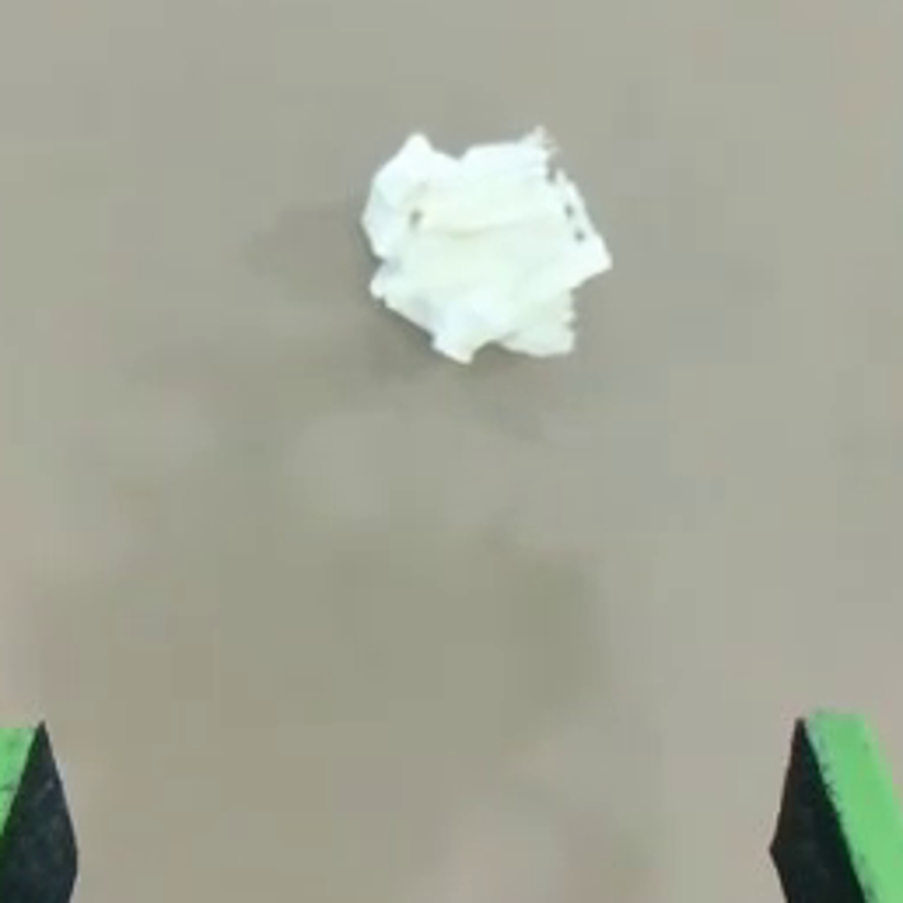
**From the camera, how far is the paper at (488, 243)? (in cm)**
36 centimeters

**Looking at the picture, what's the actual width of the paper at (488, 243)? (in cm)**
7 centimeters

